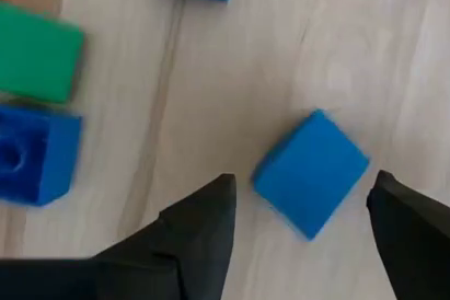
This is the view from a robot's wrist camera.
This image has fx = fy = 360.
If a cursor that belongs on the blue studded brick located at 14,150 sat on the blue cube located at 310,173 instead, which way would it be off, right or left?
right
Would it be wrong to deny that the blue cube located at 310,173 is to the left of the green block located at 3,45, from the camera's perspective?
no
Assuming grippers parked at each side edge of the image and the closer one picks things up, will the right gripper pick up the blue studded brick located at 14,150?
no
